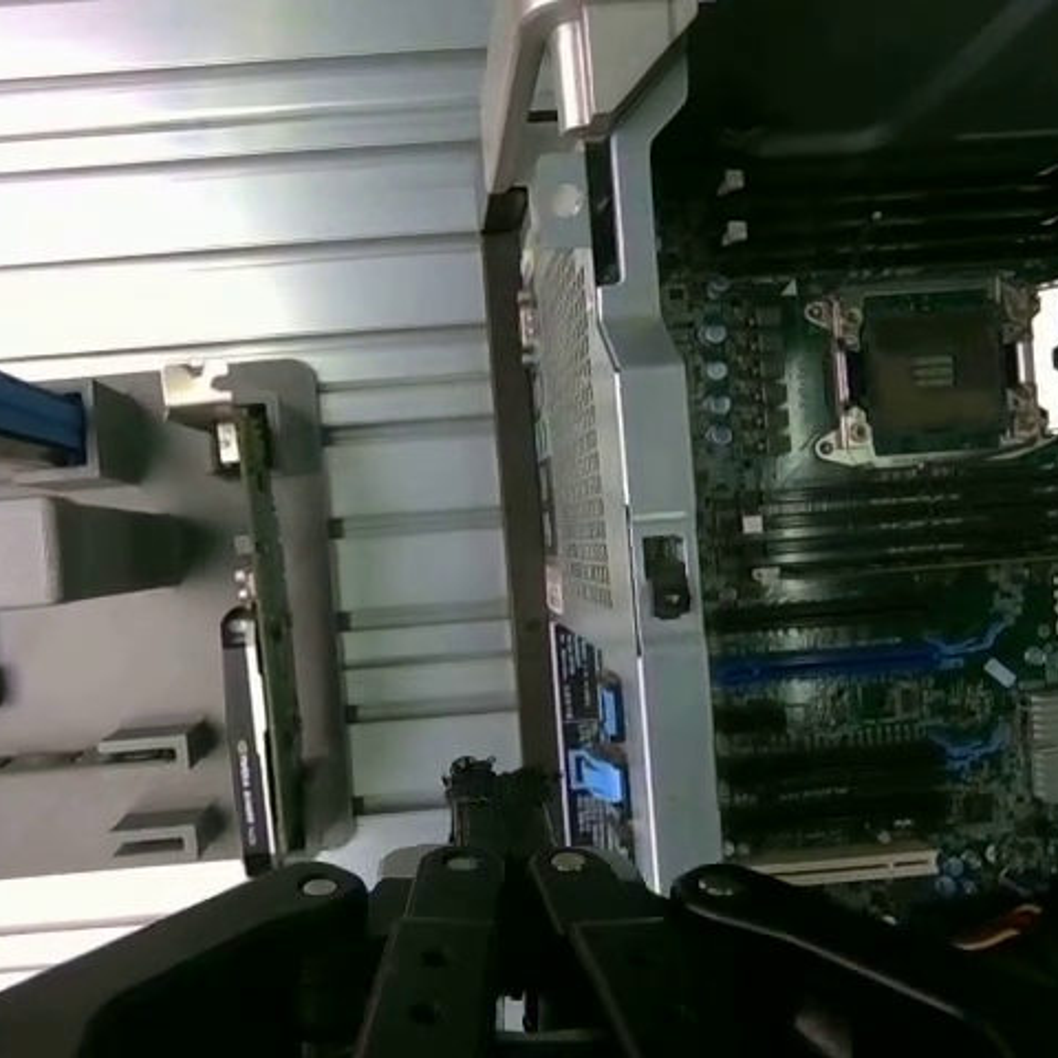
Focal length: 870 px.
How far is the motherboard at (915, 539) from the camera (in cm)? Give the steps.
Physical size: about 30.6 cm
Edges: (905, 154), (926, 901)
Size in the image = sqrt((926 - 905)^2 + (901 - 154)^2) = 747 px
Depth = focal length * physical size / size in the image = 870 * 30.6 / 747 = 35.6 cm
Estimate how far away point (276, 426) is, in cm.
32.7
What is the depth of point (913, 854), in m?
0.343
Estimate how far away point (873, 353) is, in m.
0.353
